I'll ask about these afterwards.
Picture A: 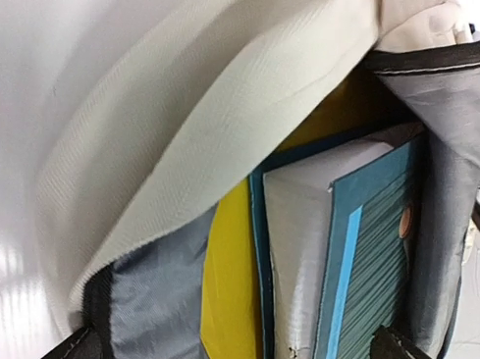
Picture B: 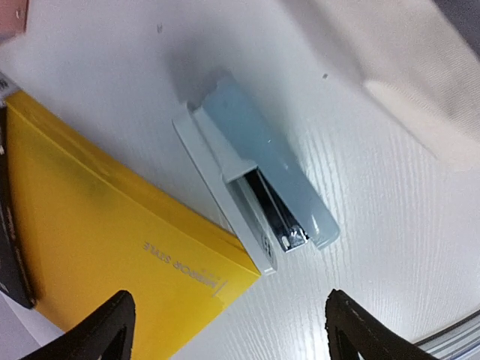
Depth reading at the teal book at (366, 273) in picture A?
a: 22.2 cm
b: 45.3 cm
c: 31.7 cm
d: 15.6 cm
d
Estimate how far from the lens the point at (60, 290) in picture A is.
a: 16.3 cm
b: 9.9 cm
b
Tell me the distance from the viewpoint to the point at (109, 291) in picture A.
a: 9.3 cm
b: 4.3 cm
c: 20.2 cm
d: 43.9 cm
a
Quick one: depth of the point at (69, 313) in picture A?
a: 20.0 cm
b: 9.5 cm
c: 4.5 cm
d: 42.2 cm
b
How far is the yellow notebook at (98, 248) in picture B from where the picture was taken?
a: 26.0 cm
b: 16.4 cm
b
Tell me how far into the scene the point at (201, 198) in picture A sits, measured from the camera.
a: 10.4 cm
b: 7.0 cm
a
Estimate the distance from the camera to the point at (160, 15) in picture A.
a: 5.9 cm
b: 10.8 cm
b
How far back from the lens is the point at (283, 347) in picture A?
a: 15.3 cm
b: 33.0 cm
a
